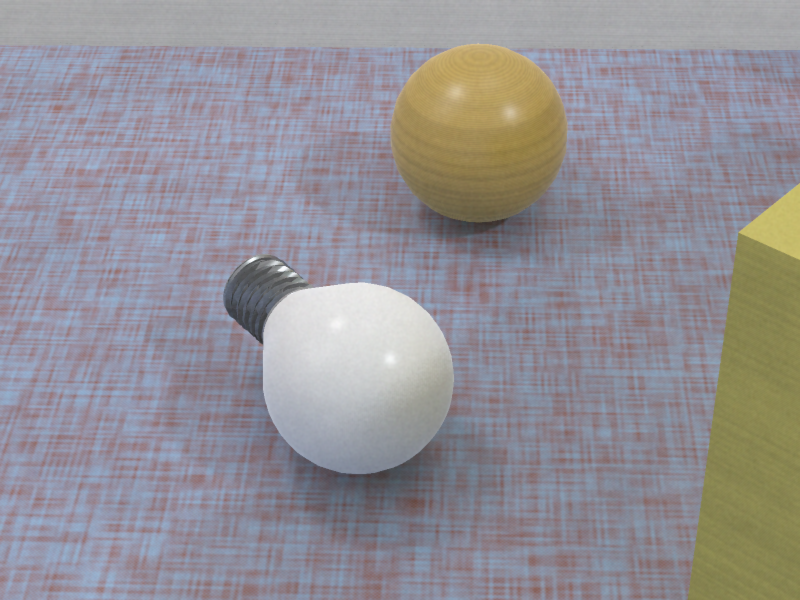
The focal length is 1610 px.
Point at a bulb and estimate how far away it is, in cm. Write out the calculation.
Position in the image: (344, 365)
Edges: (306, 457), (354, 283)
Size in pixels = √((354 - 306)² + (457 - 283)²) = 180 px
Real size ≈ 5.5 cm
Distance = focal length × real size / size in pixels = 1610 × 5.5 / 180 = 49.2 cm
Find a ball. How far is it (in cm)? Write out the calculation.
Position in the image: (479, 133)
Edges: (479, 44), (479, 221)
Size in pixels = 221 - 44 = 177 px
Real size ≈ 6.5 cm
Distance = focal length × real size / size in pixels = 1610 × 6.5 / 177 = 59.1 cm
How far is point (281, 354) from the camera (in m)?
0.483
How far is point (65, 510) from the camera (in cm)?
49.9
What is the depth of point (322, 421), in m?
0.475
